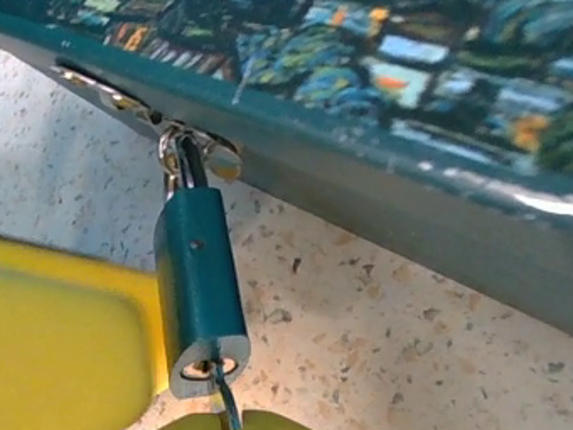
quick check: the spot at pixel [125, 211] or the spot at pixel [275, 83] closer to cam?
The spot at pixel [275, 83].
distance from camera to the spot at pixel [17, 429]?
6.6 centimetres.
In this picture, how far from the camera is the spot at pixel [241, 398]?
14.4 centimetres.
What is the Euclidean distance between the spot at pixel [241, 398] and the spot at pixel [115, 282]?
3.9 centimetres.
How far is the spot at pixel [356, 341] from where the picture was taken?
13.4 centimetres.
The spot at pixel [125, 211] is how far from the spot at pixel [356, 341]?
8.5 centimetres.
Estimate, in the real 3D scene, the distance from the spot at pixel [37, 319] to the spot at pixel [17, 429].
1.1 centimetres.
